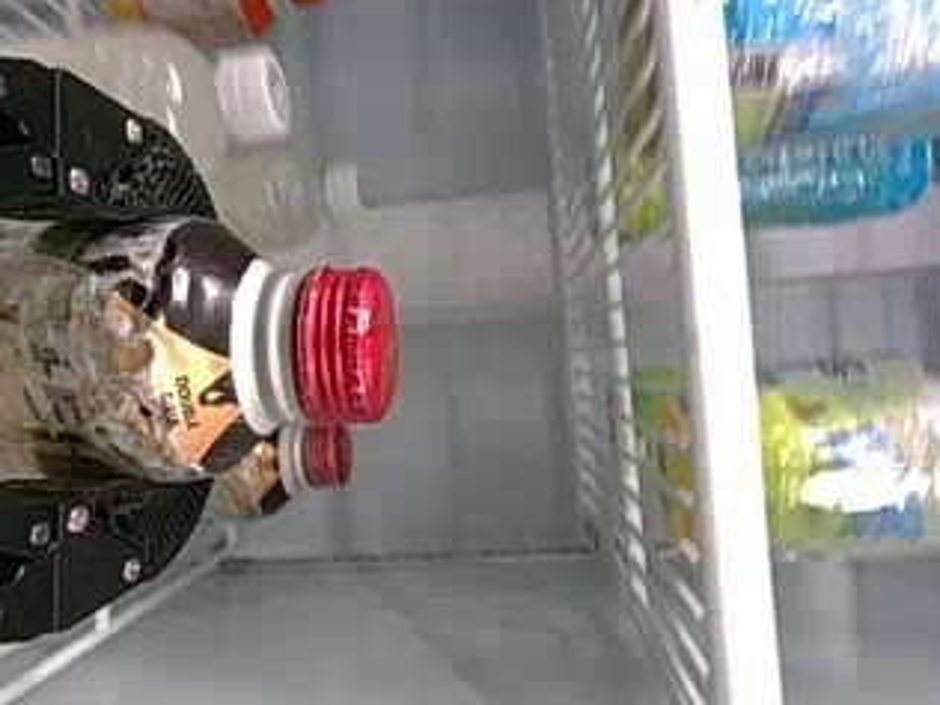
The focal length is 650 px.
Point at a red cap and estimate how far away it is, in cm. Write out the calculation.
Position in the image: (349, 322)
Edge pixels: (346, 269), (346, 420)
Size in the image = 420 - 269 = 151 px
True size ≈ 3.8 cm
Depth = focal length × true size / size in the image = 650 × 3.8 / 151 = 16.4 cm
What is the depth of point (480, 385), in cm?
51.1
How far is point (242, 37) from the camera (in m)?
0.397
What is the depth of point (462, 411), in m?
0.513
